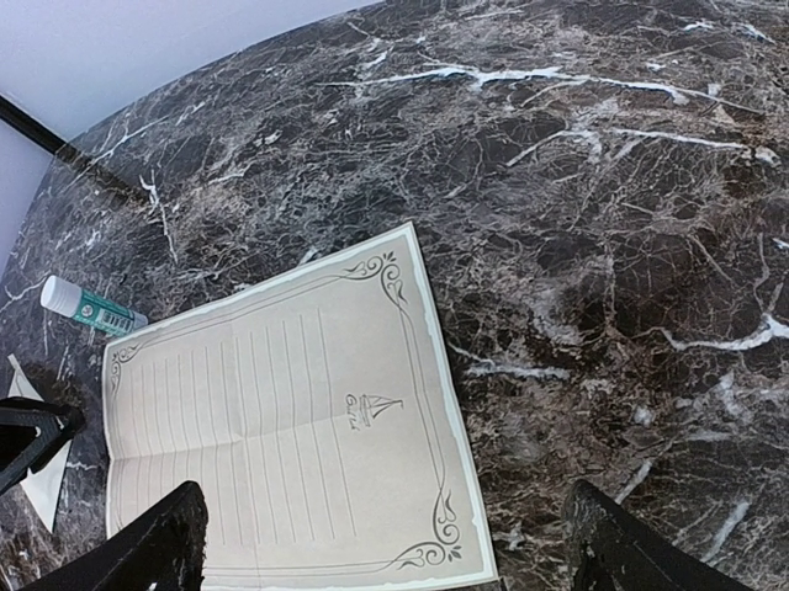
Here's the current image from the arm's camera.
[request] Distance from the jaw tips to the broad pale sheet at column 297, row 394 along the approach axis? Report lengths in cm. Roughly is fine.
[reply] approximately 12 centimeters
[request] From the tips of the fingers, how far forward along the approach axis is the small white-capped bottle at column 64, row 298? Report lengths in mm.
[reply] approximately 146 millimeters
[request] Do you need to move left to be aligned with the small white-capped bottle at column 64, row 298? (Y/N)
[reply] Y
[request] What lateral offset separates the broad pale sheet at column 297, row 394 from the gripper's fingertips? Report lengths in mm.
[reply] left 47 millimeters
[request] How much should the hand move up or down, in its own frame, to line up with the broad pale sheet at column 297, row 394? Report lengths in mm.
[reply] down 58 millimeters
